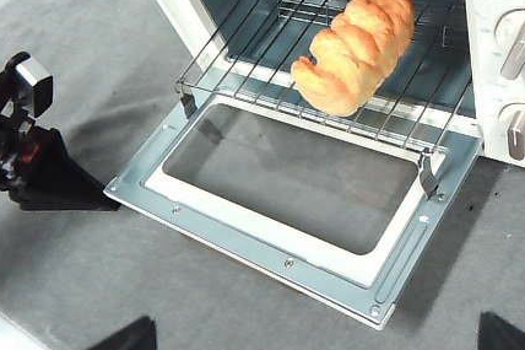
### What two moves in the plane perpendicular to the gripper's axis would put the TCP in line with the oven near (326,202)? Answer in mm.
right by 9 mm; down by 102 mm

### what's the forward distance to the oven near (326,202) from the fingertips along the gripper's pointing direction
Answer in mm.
338 mm

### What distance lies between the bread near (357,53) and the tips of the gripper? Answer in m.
0.307 m

